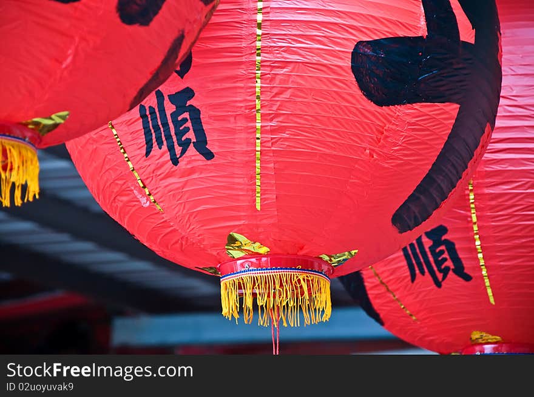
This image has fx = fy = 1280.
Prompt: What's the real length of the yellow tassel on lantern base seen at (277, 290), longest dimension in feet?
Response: 0.6

